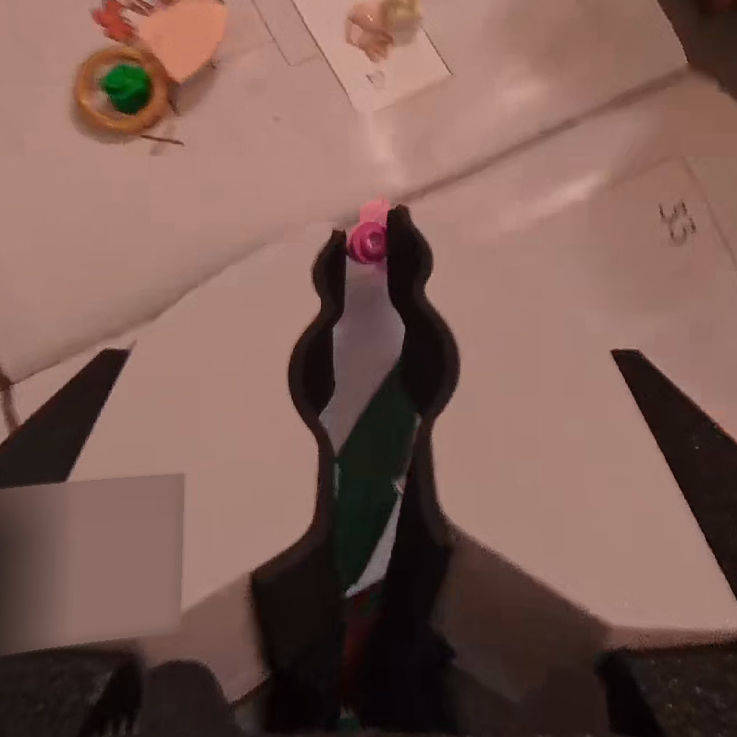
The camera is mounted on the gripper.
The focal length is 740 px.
[request] Judging from the image, how far is the spot at pixel column 190, row 356 from the spot at pixel column 344, row 449?
a. 6.5 cm
b. 4.6 cm
[reply] a
[request] Estimate the camera's range to the spot at pixel column 32, row 249.
a. 32.3 cm
b. 15.3 cm
[reply] b
[request] What's the range from the camera to the spot at pixel column 633, row 244?
a. 16.4 cm
b. 25.7 cm
[reply] a
[request] 20 cm: is the spot at pixel column 190, row 356 farther than that from the camera?
a. Yes
b. No
[reply] b
